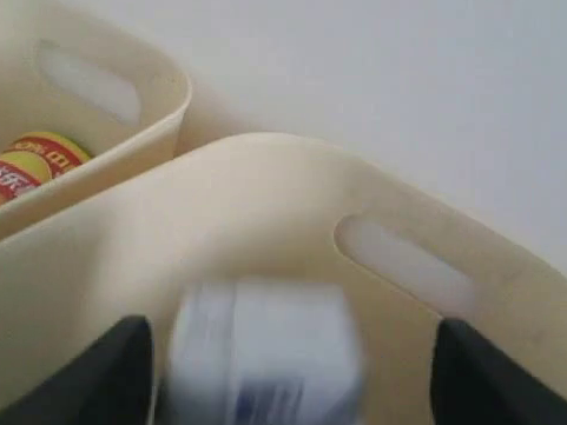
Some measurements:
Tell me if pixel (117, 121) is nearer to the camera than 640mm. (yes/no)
Yes
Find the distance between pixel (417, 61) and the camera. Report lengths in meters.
Roughly 0.239m
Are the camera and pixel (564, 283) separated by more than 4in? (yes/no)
Yes
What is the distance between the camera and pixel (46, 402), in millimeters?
Roughly 84mm
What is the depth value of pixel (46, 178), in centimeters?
Roughly 31.1cm
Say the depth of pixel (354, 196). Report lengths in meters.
Roughly 0.280m
